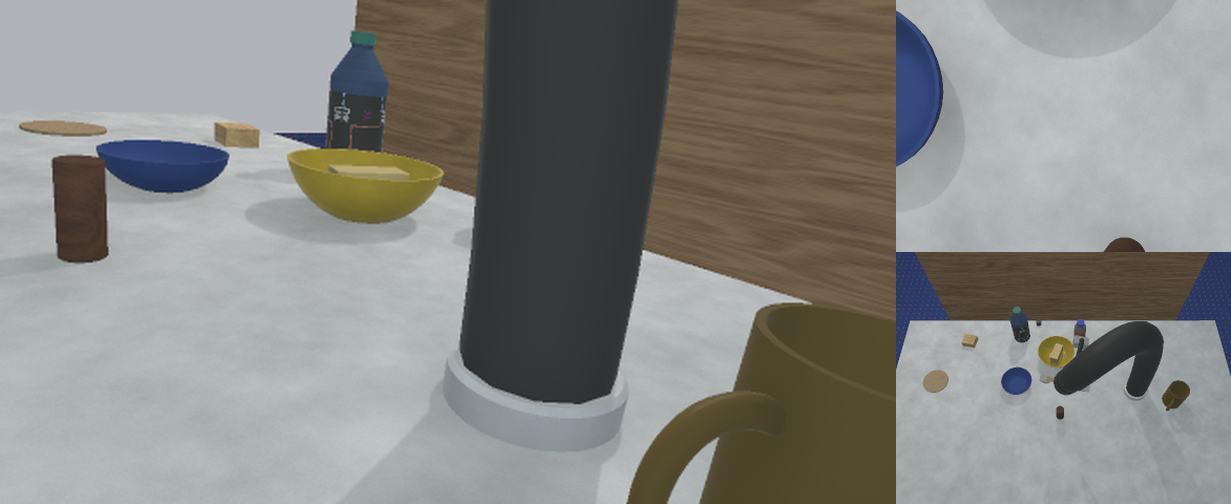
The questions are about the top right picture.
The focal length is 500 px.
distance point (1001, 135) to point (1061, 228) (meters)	0.080
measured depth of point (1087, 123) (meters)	0.348
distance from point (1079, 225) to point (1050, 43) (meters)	0.129
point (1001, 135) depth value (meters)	0.365
